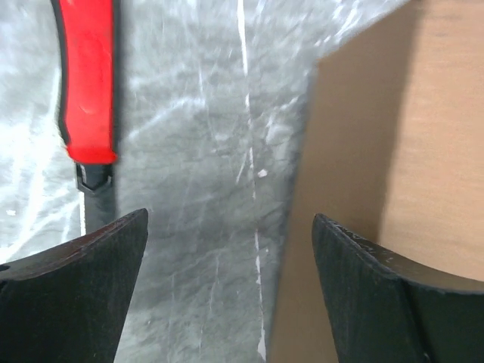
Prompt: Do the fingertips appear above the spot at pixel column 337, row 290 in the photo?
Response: Yes

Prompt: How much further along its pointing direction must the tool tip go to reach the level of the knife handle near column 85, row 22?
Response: 9.3 cm

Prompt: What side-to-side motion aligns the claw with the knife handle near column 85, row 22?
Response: Left 8.3 cm

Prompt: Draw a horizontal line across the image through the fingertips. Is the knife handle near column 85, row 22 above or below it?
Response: Above

